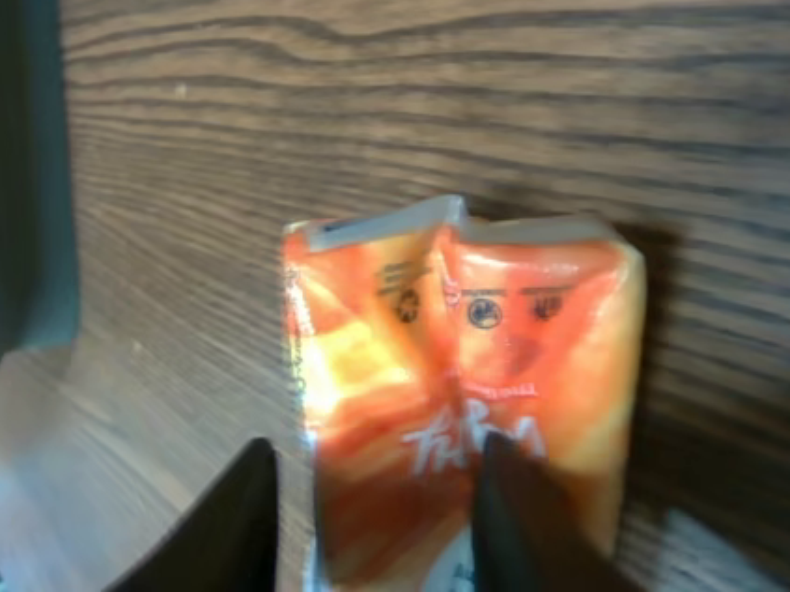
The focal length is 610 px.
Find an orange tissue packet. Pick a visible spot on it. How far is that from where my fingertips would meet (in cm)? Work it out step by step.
Where the fingertips would meet: at (365, 471), depth ≈ 9.5 cm
Orange tissue packet: at (464, 320), depth ≈ 8.2 cm
Forward = object depth − fingertip depth = 8.2 − 9.5 = -1.3 cm
Right of the fingertips ≈ 1.3 cm
Down from the fingertips ≈ -2.5 cm
Distance = √(forward² + right² + down²) = √((-1.3)² + 1.3² + (-2.5)²) = 3.1 cm
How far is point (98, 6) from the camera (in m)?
0.216
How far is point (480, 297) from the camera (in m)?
0.080
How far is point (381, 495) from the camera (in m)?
0.087
